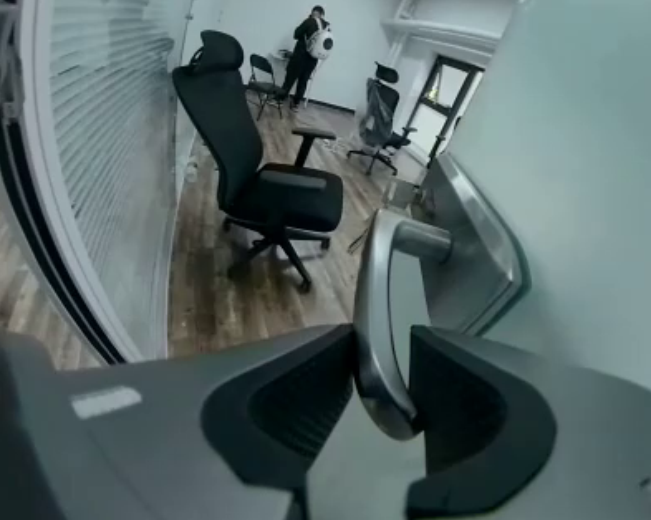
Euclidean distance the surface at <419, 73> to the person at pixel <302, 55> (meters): 1.97
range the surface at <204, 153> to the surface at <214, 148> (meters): 1.27
